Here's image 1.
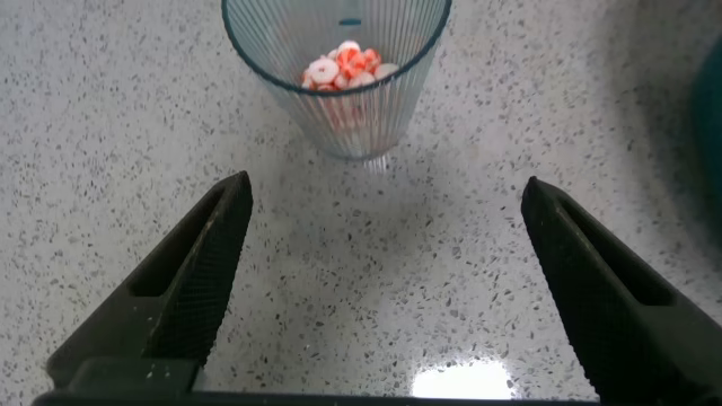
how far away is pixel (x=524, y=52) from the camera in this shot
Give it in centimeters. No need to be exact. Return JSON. {"value_cm": 24}
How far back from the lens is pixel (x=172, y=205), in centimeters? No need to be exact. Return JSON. {"value_cm": 23}
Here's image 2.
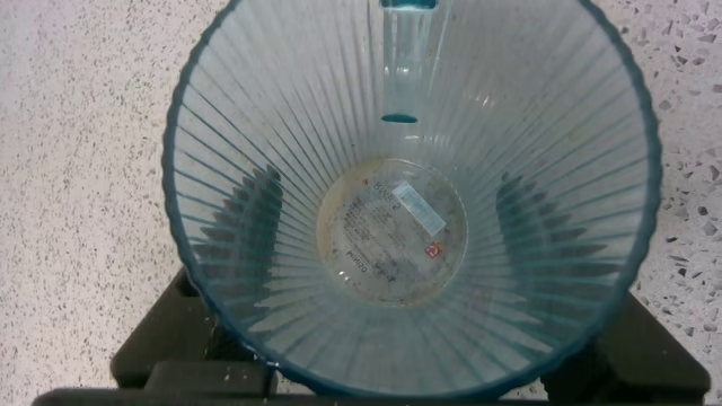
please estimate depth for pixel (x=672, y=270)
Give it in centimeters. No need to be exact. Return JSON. {"value_cm": 13}
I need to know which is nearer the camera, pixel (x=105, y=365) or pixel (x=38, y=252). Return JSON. {"value": "pixel (x=105, y=365)"}
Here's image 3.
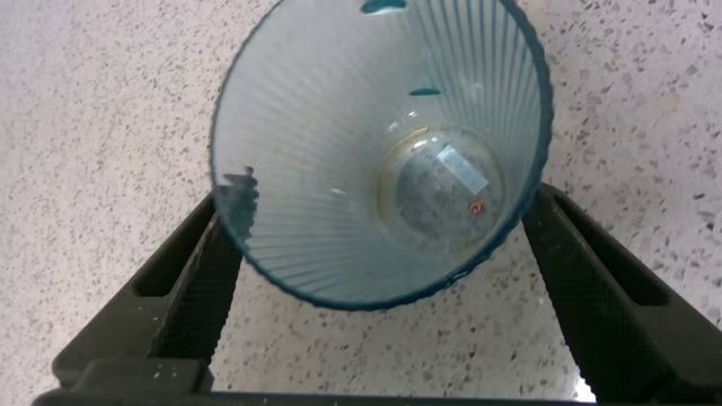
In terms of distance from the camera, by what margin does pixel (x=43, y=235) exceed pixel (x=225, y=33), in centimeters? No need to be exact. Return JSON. {"value_cm": 7}
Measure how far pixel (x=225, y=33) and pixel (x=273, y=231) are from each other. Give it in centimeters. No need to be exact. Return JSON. {"value_cm": 20}
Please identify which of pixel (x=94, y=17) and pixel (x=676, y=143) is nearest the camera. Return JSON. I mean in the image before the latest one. {"value": "pixel (x=676, y=143)"}
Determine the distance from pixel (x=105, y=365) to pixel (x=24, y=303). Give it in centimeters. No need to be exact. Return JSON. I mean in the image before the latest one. {"value_cm": 11}
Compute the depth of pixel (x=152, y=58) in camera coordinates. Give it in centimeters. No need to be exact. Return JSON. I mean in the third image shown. {"value_cm": 29}
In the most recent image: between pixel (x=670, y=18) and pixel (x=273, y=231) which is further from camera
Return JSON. {"value": "pixel (x=670, y=18)"}
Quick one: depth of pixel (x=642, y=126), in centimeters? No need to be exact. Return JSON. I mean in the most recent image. {"value_cm": 15}
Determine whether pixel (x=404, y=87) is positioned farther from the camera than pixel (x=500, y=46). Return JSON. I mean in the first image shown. {"value": false}
